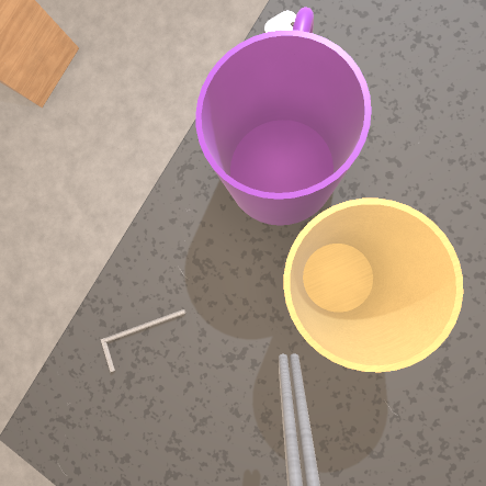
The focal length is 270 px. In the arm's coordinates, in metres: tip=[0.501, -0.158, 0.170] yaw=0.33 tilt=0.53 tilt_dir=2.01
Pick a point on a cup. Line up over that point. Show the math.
Cup: pixel (373, 284)
Where the gripper would land: (285, 323)
Error right in the image ≈ 0.064 m
Error up in the image ≈ 0.028 m
Image right, in the arm's axes = (cos(yaw), sin(yaw)) = (cos(0.33), sin(0.33)) = (0.946, 0.324)
Image up, in the arm's axes = (-sin(yaw), cos(yaw)) = (-0.324, 0.946)
Move = error right * image right + error up * image up = 0.064 * (0.946, 0.324) + 0.028 * (-0.324, 0.946) = (0.051, 0.047) m
Target = tip + move = (0.501, -0.158) + (0.051, 0.047) = (0.552, -0.111) m
Distance to move = sqrt(0.051^2 + 0.047^2) = 0.069 m
Lined up before the move (within 0.02 m)? 0.069 >= 0.02, so no
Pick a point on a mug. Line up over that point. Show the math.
Mug: pixel (283, 121)
Where the gripper would land: (285, 323)
Error right in the image ≈ 0.004 m
Error up in the image ≈ 0.156 m
Image right, in the arm's axes = (cos(yaw), sin(yaw)) = (cos(0.33), sin(0.33)) = (0.946, 0.324)
Image up, in the arm's axes = (-sin(yaw), cos(yaw)) = (-0.324, 0.946)
Move = error right * image right + error up * image up = 0.004 * (0.946, 0.324) + 0.156 * (-0.324, 0.946) = (-0.047, 0.149) m
Target = tip + move = (0.501, -0.158) + (-0.047, 0.149) = (0.454, -0.009) m
Distance to move = sqrt((-0.047)^2 + 0.149^2) = 0.156 m
Lined up before the move (within 0.02 m)? 0.156 >= 0.02, so no
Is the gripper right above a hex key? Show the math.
Hex key: pixel (133, 330)
Where the gripper would land: (285, 323)
Error right in the image ≈ -0.120 m
Error up in the image ≈ -0.004 m
Image right, in the arm's axes = (cos(yaw), sin(yaw)) = (cos(0.33), sin(0.33)) = (0.946, 0.324)
Image up, in the arm's axes = (-sin(yaw), cos(yaw)) = (-0.324, 0.946)
Move = error right * image right + error up * image up = -0.120 * (0.946, 0.324) + (-0.004) * (-0.324, 0.946) = (-0.112, -0.043) m
Target = tip + move = (0.501, -0.158) + (-0.112, -0.043) = (0.389, -0.201) m
Distance to move = sqrt((-0.112)^2 + (-0.043)^2) = 0.120 m
Lined up (within 0.02 m)? 0.120 >= 0.02, so no
